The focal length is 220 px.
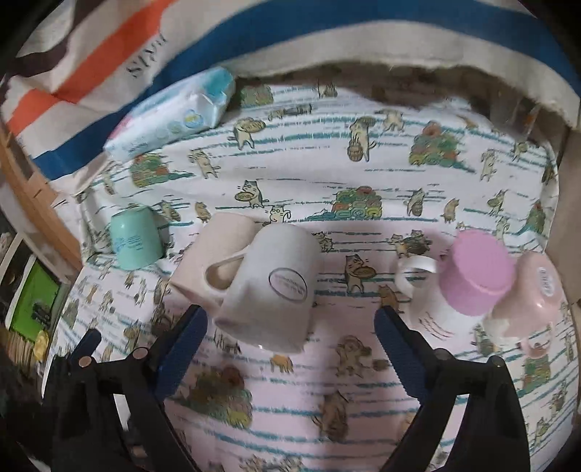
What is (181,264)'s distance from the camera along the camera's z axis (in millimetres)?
217

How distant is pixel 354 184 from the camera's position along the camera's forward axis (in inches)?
10.79

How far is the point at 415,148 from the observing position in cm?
21.8

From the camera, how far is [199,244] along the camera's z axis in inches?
8.99

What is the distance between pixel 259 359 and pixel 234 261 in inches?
4.15

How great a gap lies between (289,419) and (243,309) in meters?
0.119

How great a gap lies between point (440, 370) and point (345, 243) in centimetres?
23.3

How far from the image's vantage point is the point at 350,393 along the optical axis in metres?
0.171

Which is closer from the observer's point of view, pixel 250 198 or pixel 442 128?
pixel 442 128

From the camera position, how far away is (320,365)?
0.194 meters

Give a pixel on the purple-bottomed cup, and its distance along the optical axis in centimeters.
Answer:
(472,279), 11.5 centimeters

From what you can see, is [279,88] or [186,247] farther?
[186,247]

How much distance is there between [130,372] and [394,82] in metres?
0.416

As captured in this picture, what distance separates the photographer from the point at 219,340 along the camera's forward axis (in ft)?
0.738

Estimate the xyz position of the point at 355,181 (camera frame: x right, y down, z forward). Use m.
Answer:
(0.082, -0.081, 0.267)

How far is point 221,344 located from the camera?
221 millimetres

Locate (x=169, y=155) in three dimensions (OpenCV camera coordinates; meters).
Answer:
(-0.164, -0.121, 0.253)

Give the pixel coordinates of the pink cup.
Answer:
[526, 294]

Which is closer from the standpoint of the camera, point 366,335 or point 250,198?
point 366,335
